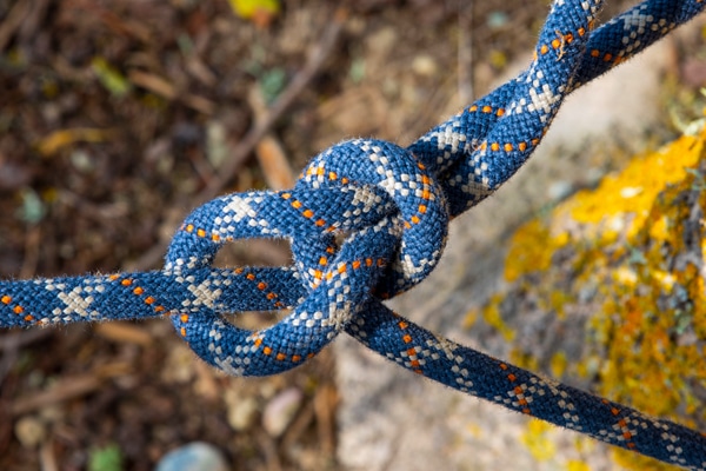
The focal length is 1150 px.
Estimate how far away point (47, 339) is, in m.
0.30
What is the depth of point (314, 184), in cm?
20.4
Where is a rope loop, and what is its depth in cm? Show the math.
Location: (320, 265)
Edge pixels: (179, 331), (433, 180)
Size in pixels = √((433 - 179)² + (331 - 180)²) = 295 px
Real size ≈ 5.2 cm
Distance from the camera = focal length · real size / size in pixels = 1150 · 5.2 / 295 = 20.3 cm
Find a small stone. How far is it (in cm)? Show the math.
Location: (281, 411)
Edge pixels: (267, 432), (297, 389)
Size in pixels = √((297 - 267)² + (432 - 389)²) = 52 px
Real size ≈ 1.3 cm
Distance from the camera = focal length · real size / size in pixels = 1150 · 1.3 / 52 = 28.8 cm
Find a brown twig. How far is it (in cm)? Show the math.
Location: (258, 128)
Edge pixels: (140, 270), (345, 11)
Size in pixels = √((345 - 140)² + (270 - 11)²) = 330 px
Real size ≈ 9.1 cm
Distance from the camera = focal length · real size / size in pixels = 1150 · 9.1 / 330 = 31.7 cm
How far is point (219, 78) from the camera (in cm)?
32.1
